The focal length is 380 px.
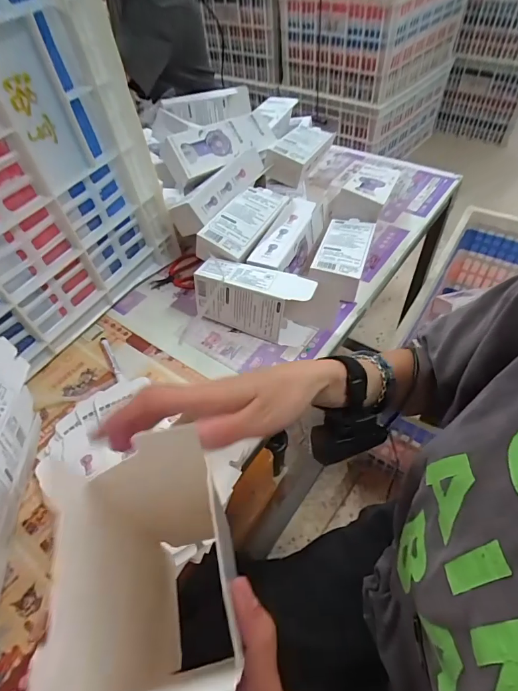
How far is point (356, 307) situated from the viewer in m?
0.630

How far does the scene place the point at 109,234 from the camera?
1.970 ft

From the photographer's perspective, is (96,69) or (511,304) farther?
(96,69)

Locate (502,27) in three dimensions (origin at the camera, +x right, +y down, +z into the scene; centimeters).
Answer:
(119.5, -156.0, 188.0)

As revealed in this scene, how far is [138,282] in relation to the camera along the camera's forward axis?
27.53 inches

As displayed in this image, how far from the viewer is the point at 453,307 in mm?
1295

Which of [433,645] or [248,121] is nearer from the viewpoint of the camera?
[433,645]

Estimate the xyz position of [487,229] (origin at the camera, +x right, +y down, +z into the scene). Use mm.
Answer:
(733, -372, 1228)

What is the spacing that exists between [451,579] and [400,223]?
0.650 m

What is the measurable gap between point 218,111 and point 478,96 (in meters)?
1.908

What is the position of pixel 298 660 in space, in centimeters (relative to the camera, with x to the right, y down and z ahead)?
(4.5, 35.6, 43.3)

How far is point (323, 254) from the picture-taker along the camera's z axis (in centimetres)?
62.6

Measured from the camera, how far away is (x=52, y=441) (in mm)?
506

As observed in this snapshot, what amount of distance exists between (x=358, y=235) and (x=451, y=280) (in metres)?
0.919

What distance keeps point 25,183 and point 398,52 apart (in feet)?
6.087

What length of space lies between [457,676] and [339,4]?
2068 millimetres

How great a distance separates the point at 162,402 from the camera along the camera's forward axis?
0.839 ft

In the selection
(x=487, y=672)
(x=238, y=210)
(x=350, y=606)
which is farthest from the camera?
(x=238, y=210)

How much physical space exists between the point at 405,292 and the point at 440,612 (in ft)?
4.461

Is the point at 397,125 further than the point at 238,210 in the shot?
Yes

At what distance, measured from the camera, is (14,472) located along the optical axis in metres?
0.435

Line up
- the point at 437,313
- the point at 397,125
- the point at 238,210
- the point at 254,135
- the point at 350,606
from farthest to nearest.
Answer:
the point at 397,125 > the point at 437,313 > the point at 254,135 > the point at 238,210 > the point at 350,606

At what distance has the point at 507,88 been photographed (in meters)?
2.030
